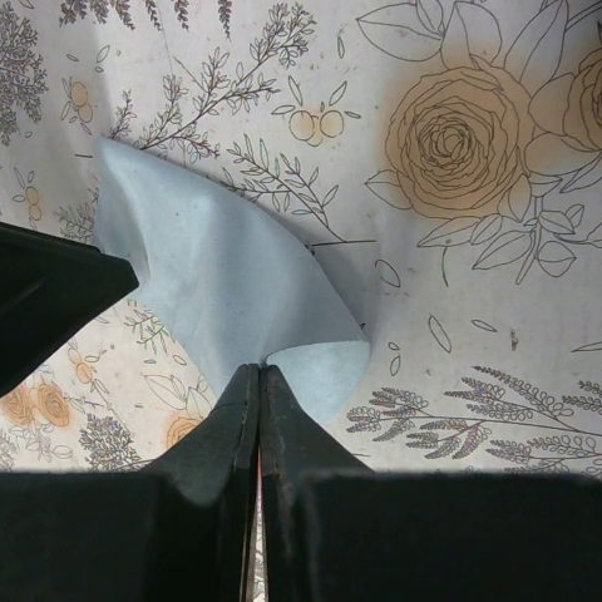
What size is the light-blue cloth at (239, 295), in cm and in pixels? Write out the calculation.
Real size ≈ 13.6 cm
Endpoints: (114, 141), (335, 413)
Size in pixels = √((335 - 114)² + (413 - 141)²) = 350 px
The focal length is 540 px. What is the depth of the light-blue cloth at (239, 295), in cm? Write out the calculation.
Distance = focal length · real size / size in pixels = 540 · 13.6 / 350 = 21.0 cm
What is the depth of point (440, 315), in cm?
16.7
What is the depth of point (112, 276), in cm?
20.9
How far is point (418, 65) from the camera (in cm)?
14.9
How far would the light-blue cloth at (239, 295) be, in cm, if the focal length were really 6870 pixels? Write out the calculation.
Distance = focal length · real size / size in pixels = 6870 · 13.6 / 350 = 266.9 cm
